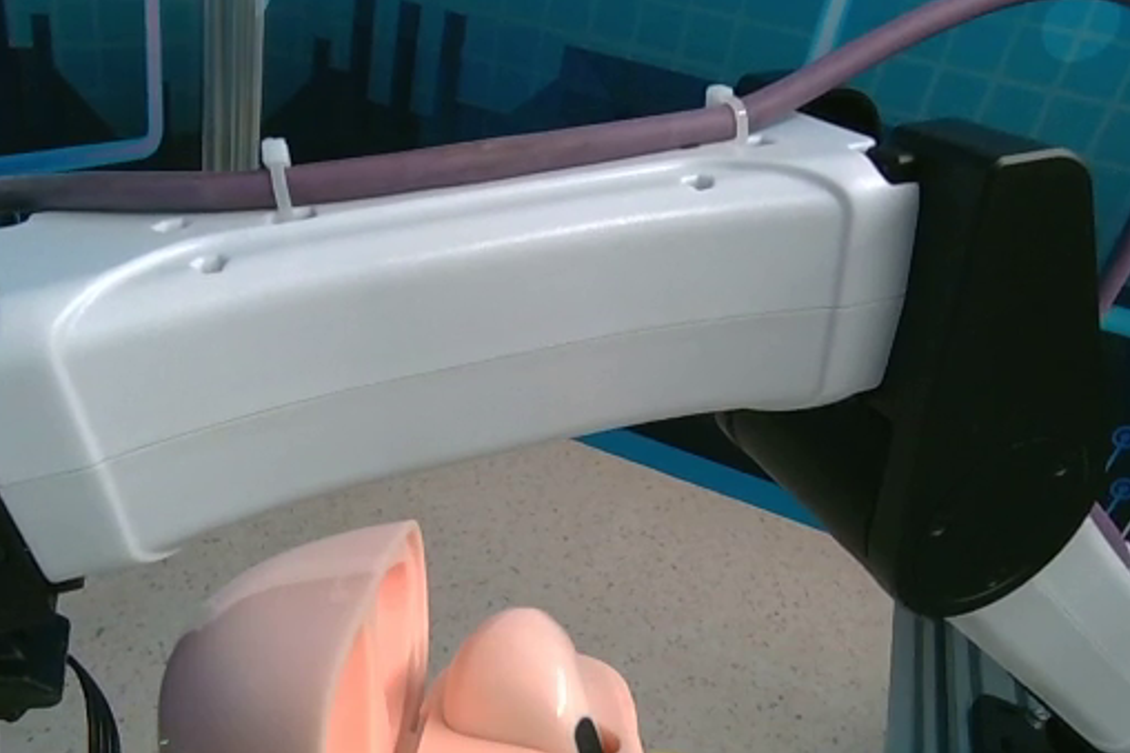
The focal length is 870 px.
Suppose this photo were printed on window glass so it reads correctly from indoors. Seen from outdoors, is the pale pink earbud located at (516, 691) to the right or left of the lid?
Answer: Left
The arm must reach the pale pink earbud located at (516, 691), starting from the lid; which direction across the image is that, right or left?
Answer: Right
